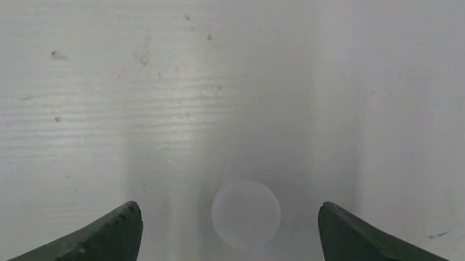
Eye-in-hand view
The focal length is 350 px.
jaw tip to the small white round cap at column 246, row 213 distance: 61 mm.
